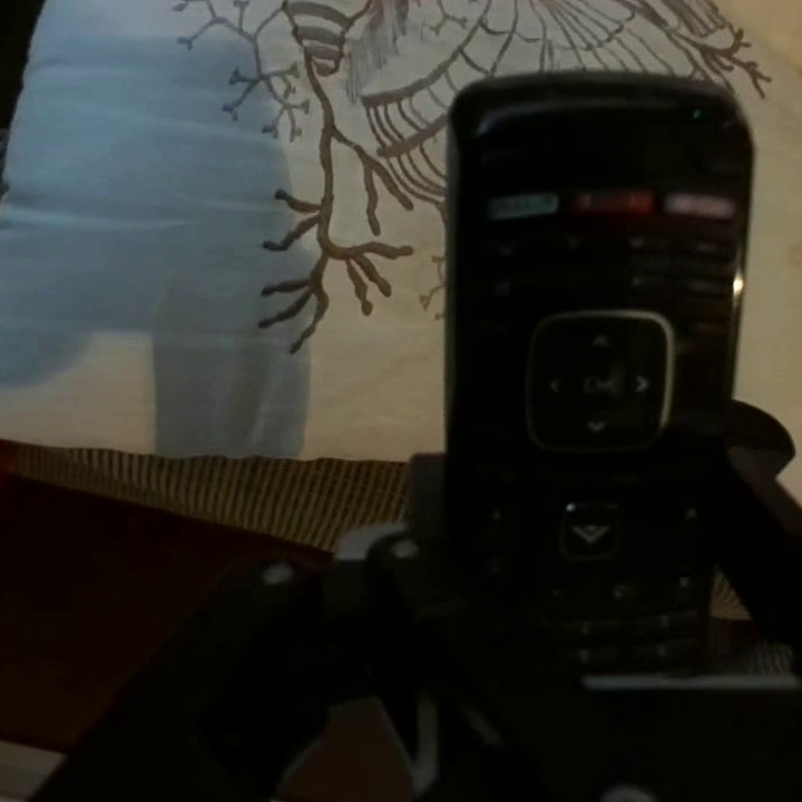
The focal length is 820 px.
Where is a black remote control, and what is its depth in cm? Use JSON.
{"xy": [600, 157], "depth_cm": 13.8}
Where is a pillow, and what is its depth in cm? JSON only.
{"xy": [199, 315], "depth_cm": 31.1}
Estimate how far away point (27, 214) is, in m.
0.305
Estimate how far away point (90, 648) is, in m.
0.600
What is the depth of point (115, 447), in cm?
33.1
